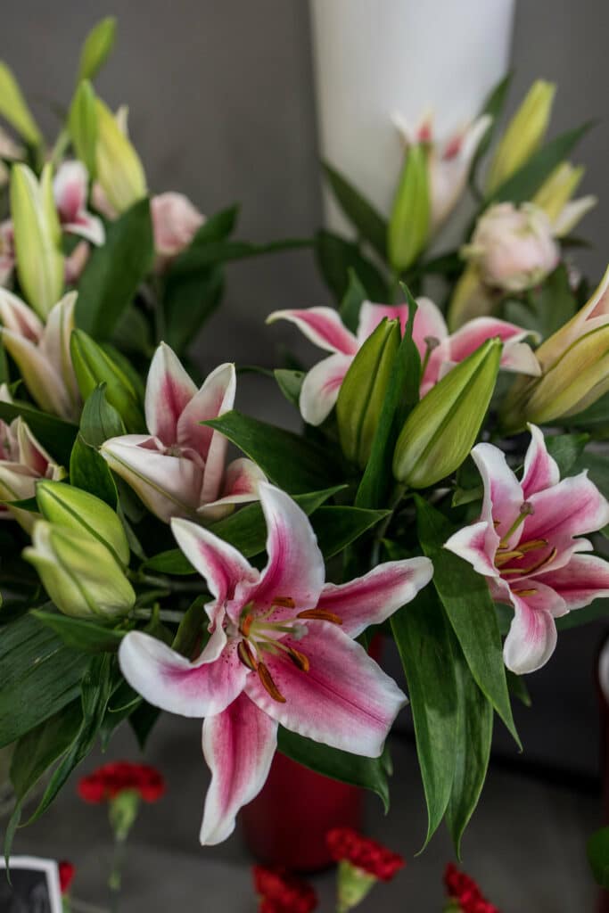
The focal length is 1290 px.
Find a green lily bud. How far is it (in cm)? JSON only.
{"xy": [37, 237], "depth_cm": 83.4}
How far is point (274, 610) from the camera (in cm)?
66.6
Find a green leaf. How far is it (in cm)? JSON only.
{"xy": [429, 696], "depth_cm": 68.1}
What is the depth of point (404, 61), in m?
0.961
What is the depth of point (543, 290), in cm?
89.7
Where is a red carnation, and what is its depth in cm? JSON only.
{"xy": [121, 782], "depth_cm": 93.4}
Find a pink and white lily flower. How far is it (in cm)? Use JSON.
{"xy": [275, 655], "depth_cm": 67.9}
